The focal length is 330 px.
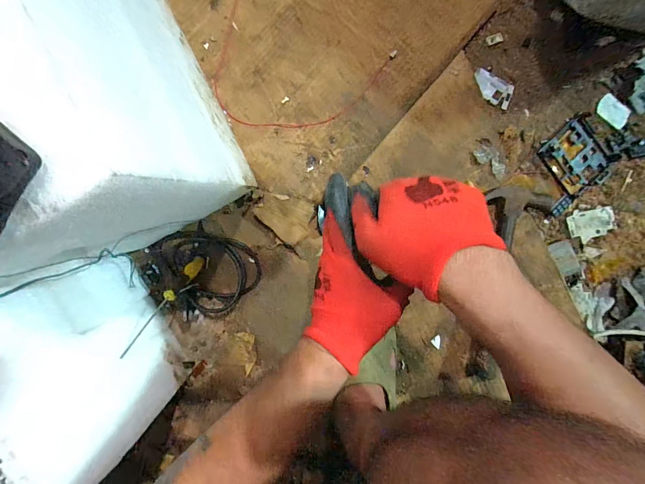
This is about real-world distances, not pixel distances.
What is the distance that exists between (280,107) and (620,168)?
576mm

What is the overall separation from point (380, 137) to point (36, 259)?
1.513 feet

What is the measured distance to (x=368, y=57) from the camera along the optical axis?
0.51m

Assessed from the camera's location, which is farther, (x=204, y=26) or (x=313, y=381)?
(x=204, y=26)

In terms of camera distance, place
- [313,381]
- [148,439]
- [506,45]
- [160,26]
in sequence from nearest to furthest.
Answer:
[313,381], [160,26], [148,439], [506,45]

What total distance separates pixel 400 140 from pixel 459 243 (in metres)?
0.33

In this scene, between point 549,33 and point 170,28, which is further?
point 549,33

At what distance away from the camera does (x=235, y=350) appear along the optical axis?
540mm

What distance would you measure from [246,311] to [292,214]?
17.7 cm

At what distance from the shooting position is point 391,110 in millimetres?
513

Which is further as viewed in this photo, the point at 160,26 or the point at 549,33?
the point at 549,33

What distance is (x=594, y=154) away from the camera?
544 mm

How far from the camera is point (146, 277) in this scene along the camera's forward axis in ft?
1.80

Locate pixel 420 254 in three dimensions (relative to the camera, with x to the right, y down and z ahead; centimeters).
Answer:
(7.2, 1.0, 24.2)

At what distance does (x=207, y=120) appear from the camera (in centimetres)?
42.6

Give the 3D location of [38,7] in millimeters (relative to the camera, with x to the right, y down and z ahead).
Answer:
(-193, -159, 222)

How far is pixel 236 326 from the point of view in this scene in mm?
539

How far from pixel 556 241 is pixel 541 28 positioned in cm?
36.4

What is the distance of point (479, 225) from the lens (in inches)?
9.91

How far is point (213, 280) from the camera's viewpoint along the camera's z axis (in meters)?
0.54

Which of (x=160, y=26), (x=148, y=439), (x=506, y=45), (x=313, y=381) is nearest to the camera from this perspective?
(x=313, y=381)

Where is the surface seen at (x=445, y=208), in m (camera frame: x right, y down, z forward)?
(0.096, -0.026, 0.254)

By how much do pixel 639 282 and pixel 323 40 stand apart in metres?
0.65
